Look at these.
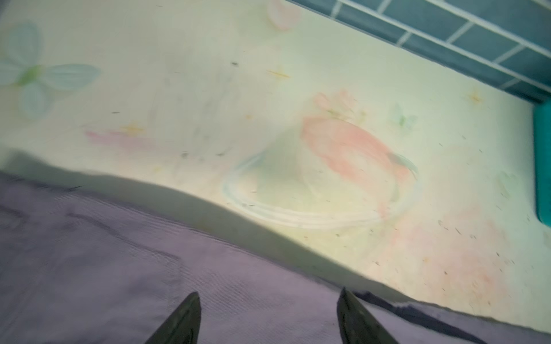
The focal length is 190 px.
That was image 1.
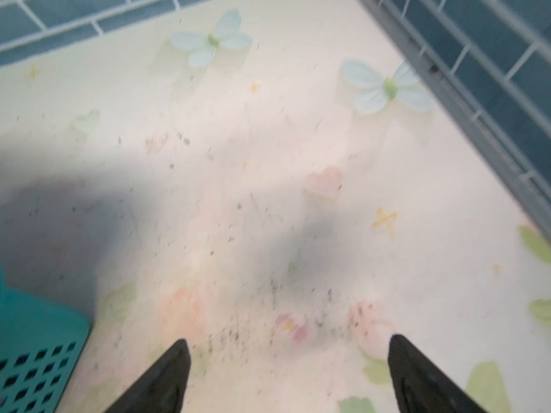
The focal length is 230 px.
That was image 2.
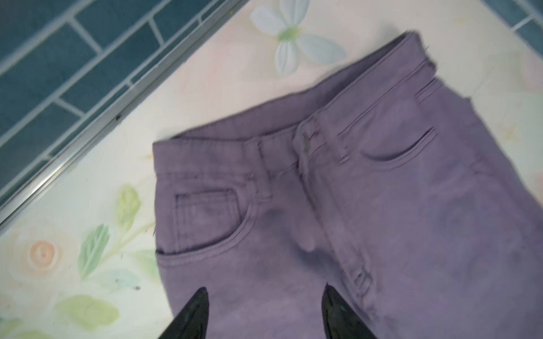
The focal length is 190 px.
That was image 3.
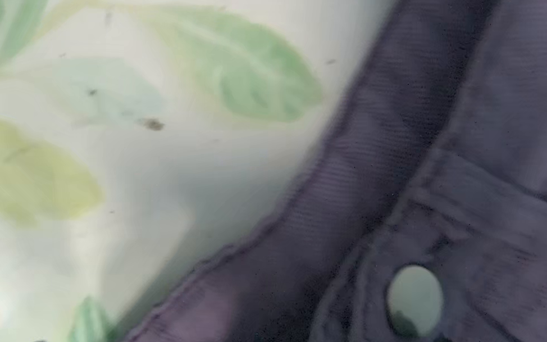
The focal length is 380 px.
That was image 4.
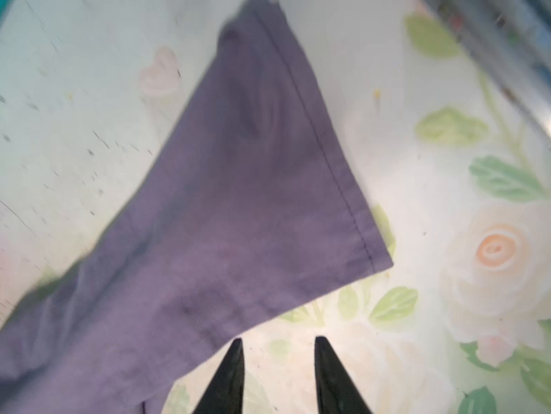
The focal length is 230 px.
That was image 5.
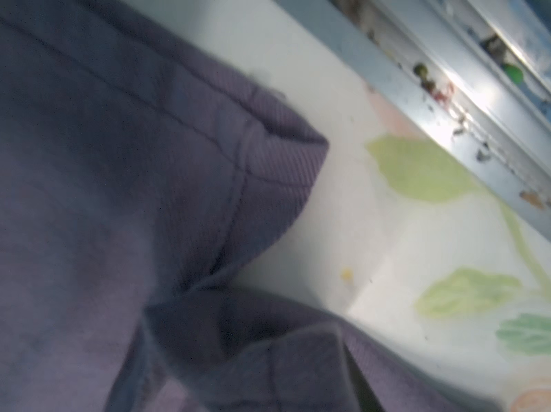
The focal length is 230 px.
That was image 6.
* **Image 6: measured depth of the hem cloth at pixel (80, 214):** 8.3 cm
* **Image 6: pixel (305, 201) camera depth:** 8.0 cm
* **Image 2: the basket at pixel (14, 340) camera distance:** 14.6 cm
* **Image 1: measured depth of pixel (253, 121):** 25.5 cm
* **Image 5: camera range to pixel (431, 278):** 16.7 cm
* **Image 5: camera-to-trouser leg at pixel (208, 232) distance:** 19.4 cm
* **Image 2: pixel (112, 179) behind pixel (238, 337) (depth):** 7.5 cm
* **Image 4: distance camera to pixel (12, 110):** 10.4 cm
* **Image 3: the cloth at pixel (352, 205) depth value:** 20.3 cm
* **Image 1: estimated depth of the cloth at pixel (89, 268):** 19.8 cm
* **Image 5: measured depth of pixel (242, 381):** 8.6 cm
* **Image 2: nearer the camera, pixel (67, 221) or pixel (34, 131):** Pixel (67, 221)
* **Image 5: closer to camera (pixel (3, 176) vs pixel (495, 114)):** Pixel (495, 114)
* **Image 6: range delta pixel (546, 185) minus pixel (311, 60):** 2.6 cm
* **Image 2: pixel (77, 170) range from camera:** 27.7 cm
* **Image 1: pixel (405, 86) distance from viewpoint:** 30.7 cm
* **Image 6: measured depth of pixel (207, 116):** 7.7 cm
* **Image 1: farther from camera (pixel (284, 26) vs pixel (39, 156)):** Pixel (284, 26)
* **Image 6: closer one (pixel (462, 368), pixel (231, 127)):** Pixel (231, 127)
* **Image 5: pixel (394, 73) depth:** 16.0 cm
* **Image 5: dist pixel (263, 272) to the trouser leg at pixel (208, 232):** 5.4 cm
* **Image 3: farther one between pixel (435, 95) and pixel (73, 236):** Pixel (435, 95)
